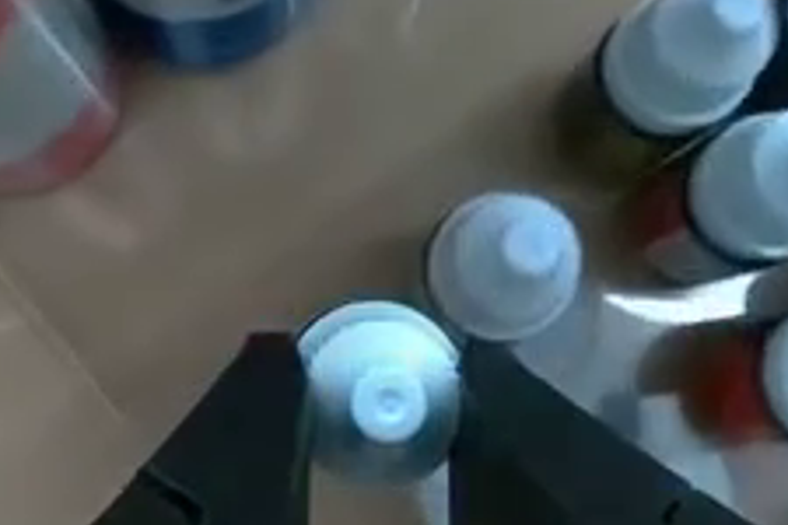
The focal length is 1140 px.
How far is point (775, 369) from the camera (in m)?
0.139
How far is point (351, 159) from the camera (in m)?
0.174
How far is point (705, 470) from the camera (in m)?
0.166
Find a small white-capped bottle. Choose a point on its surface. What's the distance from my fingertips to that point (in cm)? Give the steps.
Where the fingertips would meet: pixel (408, 405), depth: about 11.0 cm
Small white-capped bottle: pixel (681, 57), depth: about 13.8 cm
Ahead = object depth - fingertip depth = 13.8 - 11.0 = 2.8 cm
Right of the fingertips: about 3.6 cm
Down from the fingertips: about -3.7 cm
Total distance = sqrt(ahead^2 + right^2 + down^2) = sqrt(2.8^2 + 3.6^2 + (-3.7)^2) = 5.9 cm
